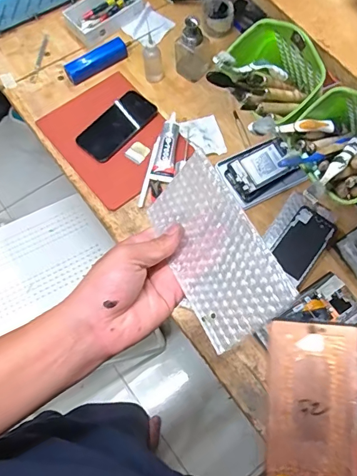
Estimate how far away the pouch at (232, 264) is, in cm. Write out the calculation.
Edges: (171, 181), (264, 328)
Physical size ≈ 15.3 cm
Size in pixels = √((264 - 171)² + (328 - 181)²) = 174 px
Focal length ≈ 430 px
Depth = focal length × physical size / size in pixels = 430 × 15.3 / 174 = 37.8 cm
